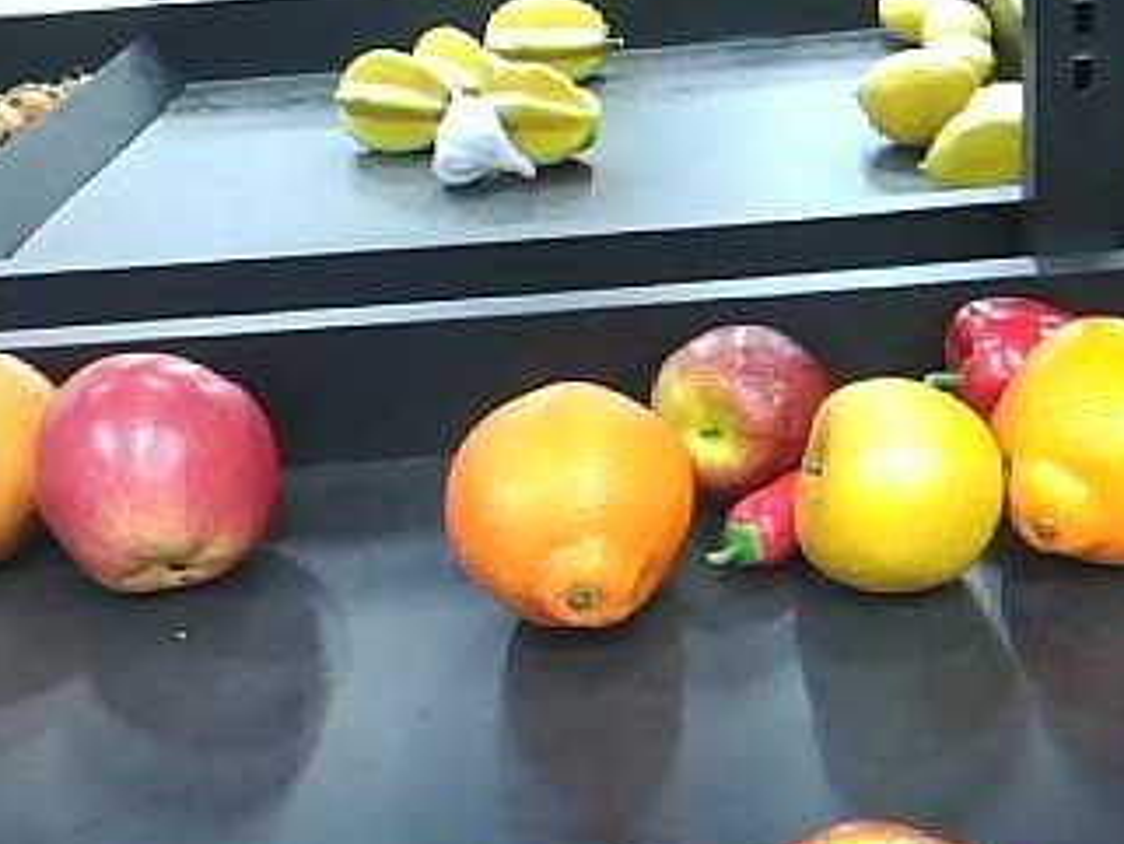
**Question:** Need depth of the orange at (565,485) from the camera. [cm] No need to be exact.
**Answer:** 64

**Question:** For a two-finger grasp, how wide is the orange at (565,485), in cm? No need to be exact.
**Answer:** 9

